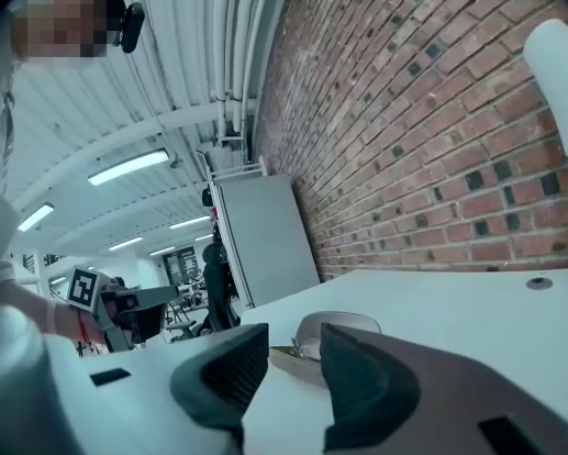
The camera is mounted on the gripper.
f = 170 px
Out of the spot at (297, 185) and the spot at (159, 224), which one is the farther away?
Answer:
spot at (159, 224)
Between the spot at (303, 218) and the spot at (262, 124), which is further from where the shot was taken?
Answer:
spot at (262, 124)
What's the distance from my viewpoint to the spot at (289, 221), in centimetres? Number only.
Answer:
113
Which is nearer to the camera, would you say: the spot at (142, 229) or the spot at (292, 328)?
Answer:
spot at (292, 328)
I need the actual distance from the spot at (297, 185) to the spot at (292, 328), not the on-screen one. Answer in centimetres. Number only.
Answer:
104
